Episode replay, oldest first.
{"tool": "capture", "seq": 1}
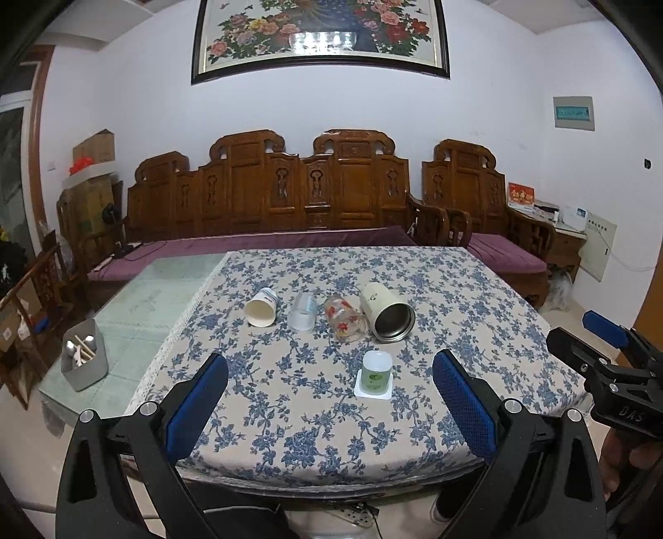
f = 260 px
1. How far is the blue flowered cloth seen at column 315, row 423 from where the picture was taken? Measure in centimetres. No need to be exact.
34
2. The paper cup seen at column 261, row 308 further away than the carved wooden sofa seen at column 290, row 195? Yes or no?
no
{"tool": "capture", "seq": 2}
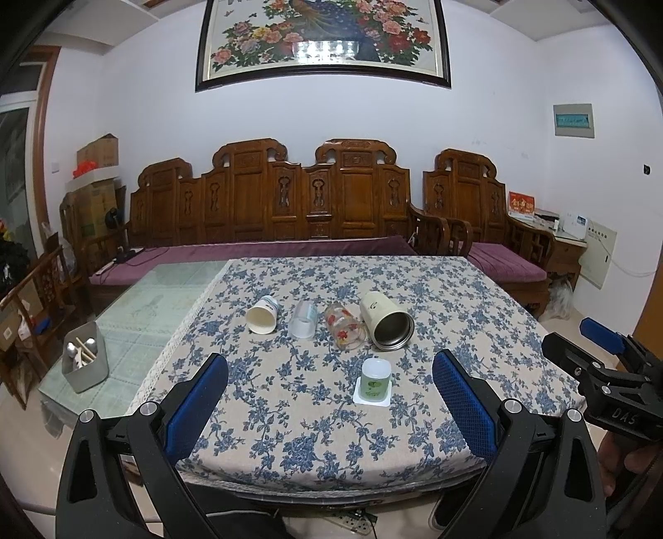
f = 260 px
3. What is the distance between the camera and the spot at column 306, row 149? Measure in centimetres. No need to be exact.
149
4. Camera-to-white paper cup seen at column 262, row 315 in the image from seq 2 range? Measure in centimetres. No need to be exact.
54
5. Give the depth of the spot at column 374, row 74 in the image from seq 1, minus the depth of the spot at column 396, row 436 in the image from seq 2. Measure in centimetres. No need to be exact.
93
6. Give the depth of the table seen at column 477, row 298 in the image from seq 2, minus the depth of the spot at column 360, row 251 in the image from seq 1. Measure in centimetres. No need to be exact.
-26
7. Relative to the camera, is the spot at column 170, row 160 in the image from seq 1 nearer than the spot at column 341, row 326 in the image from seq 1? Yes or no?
no
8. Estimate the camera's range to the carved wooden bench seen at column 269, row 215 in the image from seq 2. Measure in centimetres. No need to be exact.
157
